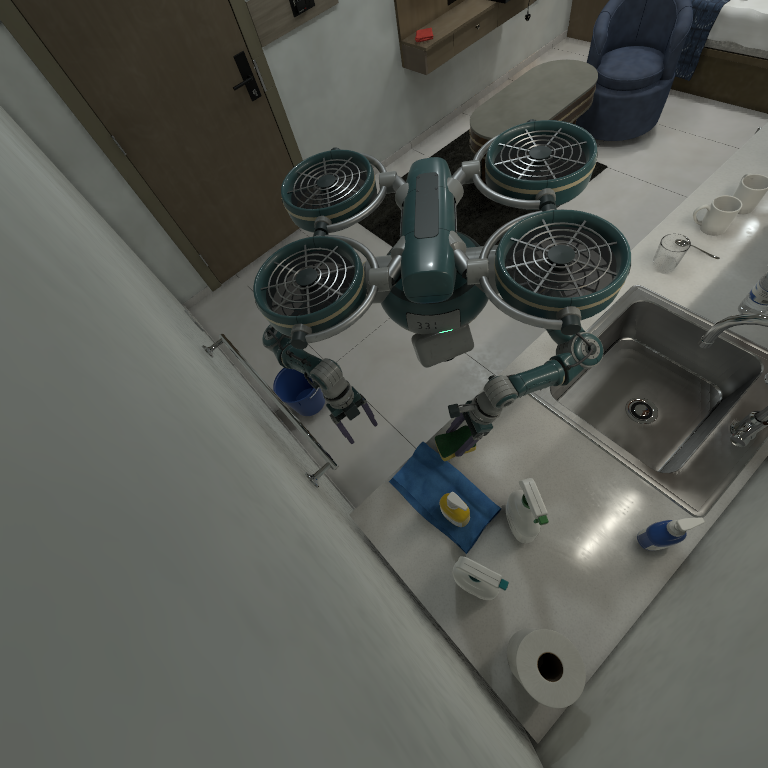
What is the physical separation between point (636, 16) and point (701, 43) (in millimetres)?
562

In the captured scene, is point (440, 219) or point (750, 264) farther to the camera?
point (750, 264)

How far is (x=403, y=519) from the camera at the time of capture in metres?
1.094

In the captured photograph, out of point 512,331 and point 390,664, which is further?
point 512,331

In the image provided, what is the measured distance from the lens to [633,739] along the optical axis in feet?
1.806

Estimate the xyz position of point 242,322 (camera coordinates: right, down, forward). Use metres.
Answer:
(-0.963, -0.419, 2.824)

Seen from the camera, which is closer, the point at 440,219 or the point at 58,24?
the point at 440,219

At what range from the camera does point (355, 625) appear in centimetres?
33.0

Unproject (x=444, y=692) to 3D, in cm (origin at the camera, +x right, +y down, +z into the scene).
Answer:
(6.5, 33.2, 44.6)

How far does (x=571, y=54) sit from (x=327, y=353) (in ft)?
11.922

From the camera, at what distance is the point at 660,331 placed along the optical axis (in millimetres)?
1321

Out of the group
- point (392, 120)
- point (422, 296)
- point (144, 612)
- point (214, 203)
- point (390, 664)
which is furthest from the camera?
point (392, 120)

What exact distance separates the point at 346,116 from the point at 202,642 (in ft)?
11.167

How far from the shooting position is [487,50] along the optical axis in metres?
3.380

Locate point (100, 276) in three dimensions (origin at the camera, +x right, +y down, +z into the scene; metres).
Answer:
(-0.381, -0.145, 0.558)

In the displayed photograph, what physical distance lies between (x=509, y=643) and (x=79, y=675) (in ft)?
3.310

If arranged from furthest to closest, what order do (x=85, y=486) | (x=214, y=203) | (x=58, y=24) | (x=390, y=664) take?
(x=214, y=203), (x=58, y=24), (x=390, y=664), (x=85, y=486)

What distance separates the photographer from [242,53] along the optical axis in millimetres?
2267

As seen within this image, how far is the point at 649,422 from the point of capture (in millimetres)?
1269

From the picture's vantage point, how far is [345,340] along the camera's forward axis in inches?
101.82

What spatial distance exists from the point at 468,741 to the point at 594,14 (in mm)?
5087

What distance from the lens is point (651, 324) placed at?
133.1 centimetres

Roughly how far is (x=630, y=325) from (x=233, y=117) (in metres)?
2.427
